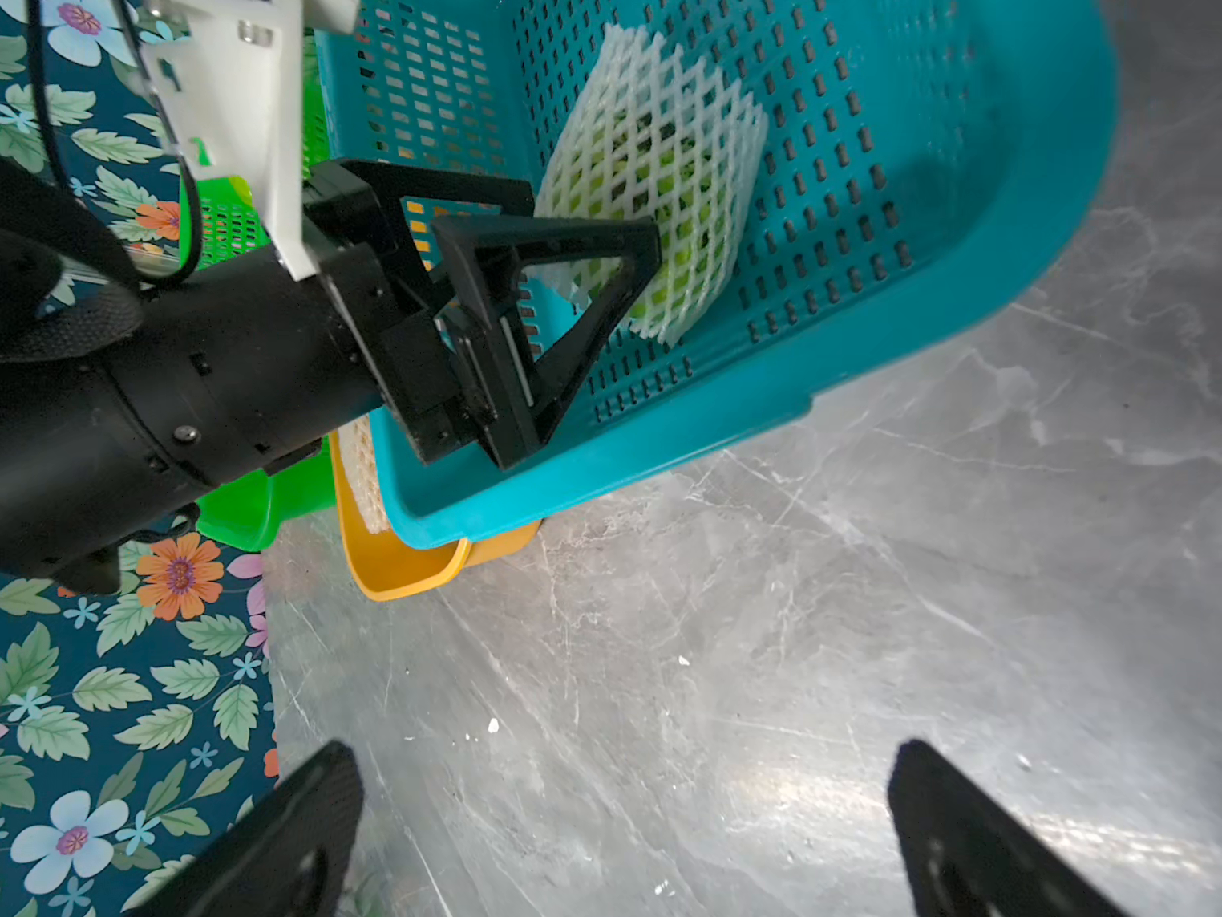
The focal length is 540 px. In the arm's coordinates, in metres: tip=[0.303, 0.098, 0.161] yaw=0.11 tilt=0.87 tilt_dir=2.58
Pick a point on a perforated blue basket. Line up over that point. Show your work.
Perforated blue basket: at (882, 227)
Spot straight below the gripper: (885, 617)
Offset right in the image ≈ 0.003 m
Offset up in the image ≈ 0.138 m
Image right, in the arm's axes = (cos(yaw), sin(yaw)) = (cos(0.11), sin(0.11)) = (0.994, 0.110)
Image up, in the arm's axes = (-sin(yaw), cos(yaw)) = (-0.110, 0.994)
Move = offset right * image right + offset up * image up = 0.003 * (0.994, 0.110) + 0.138 * (-0.110, 0.994) = (-0.012, 0.138) m
New position = tip + move = (0.303, 0.098) + (-0.012, 0.138) = (0.291, 0.236) m
Length of the move = sqrt((-0.012)^2 + 0.138^2) = 0.139 m
Already lined up (within 0.02 m)? 0.139 >= 0.02, so no
